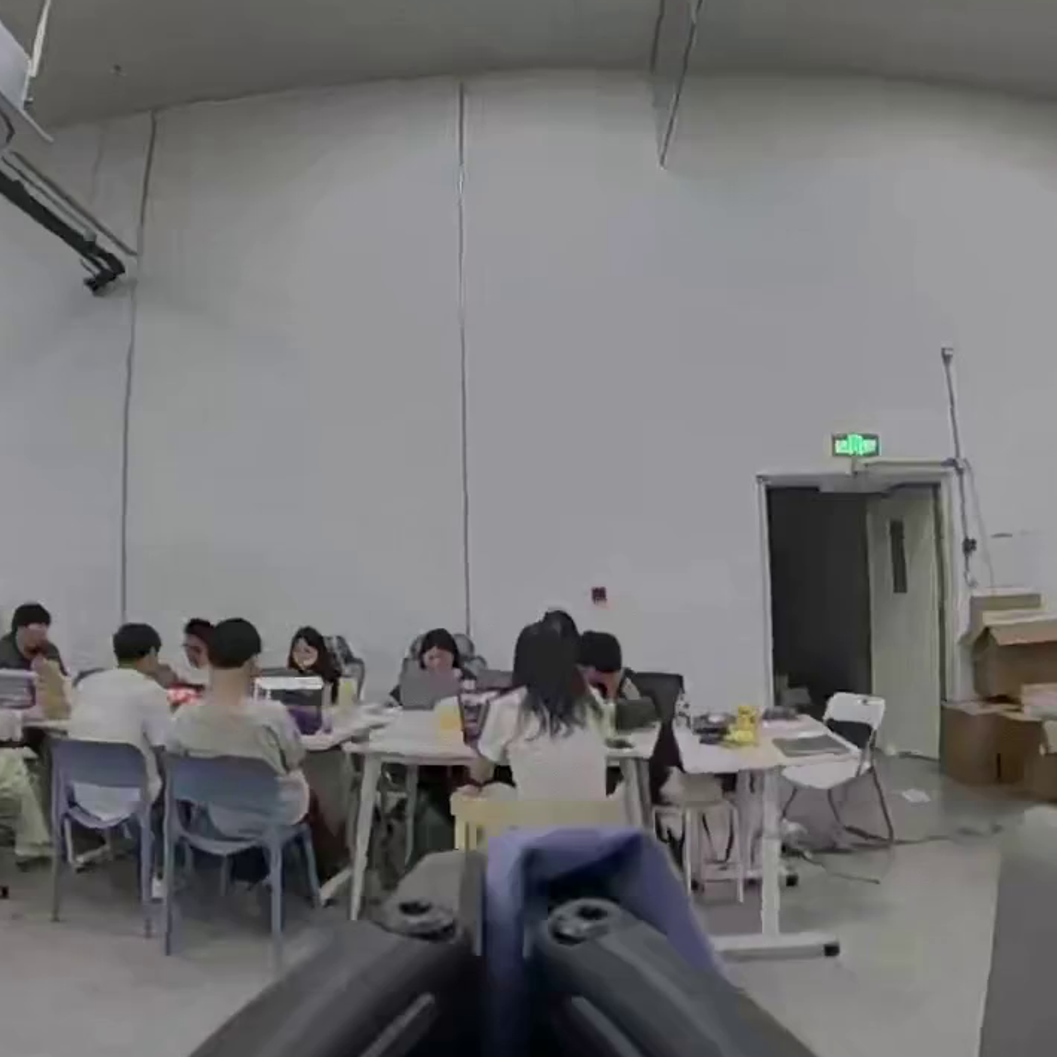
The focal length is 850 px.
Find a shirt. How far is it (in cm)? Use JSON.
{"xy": [564, 765], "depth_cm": 256.5}
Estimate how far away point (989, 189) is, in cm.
601.3
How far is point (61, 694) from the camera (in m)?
3.930
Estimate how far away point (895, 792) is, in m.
4.961
